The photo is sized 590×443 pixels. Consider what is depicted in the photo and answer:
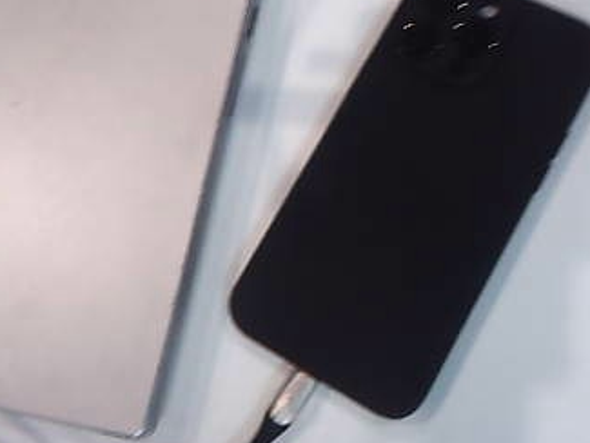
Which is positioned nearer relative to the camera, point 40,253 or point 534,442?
point 534,442

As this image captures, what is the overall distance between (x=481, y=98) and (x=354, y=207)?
63mm

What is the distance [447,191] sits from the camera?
0.29 m

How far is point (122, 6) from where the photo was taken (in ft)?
1.08

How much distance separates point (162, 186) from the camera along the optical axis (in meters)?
0.31

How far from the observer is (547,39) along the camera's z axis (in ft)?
0.99

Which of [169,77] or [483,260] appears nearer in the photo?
[483,260]

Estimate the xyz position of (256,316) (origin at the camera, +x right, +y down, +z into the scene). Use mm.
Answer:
(-14, 34, 301)

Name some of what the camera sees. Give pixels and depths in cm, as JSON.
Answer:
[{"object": "silver plug", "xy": [291, 402], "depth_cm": 30.4}, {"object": "black phone", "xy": [422, 191], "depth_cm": 29.6}]

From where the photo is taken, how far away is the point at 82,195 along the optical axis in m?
0.32

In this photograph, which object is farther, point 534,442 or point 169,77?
point 169,77

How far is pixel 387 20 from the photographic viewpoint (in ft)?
1.07

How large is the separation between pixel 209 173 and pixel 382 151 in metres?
0.07

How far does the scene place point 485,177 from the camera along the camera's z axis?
29.5 cm

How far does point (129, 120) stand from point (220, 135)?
36 mm

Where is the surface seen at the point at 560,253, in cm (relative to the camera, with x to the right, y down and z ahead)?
(9.6, 1.2, 29.6)

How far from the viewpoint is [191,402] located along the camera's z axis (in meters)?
0.31

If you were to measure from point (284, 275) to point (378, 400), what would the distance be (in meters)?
0.06
